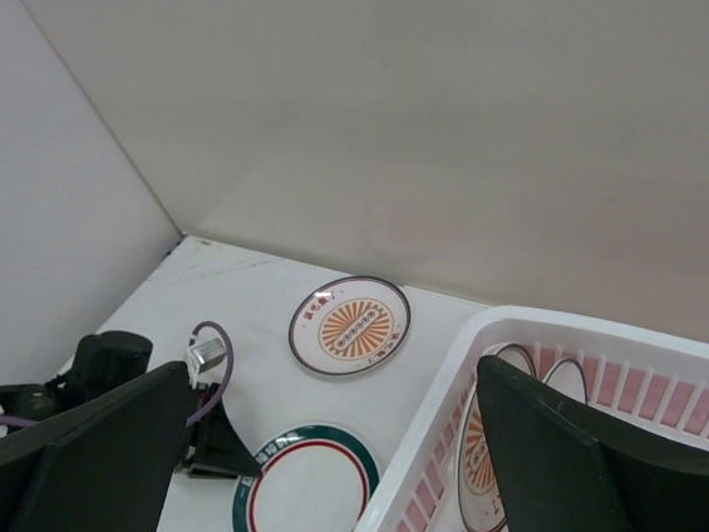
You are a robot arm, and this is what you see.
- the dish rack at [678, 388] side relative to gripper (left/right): Right
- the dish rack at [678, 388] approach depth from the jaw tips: 14.5 cm
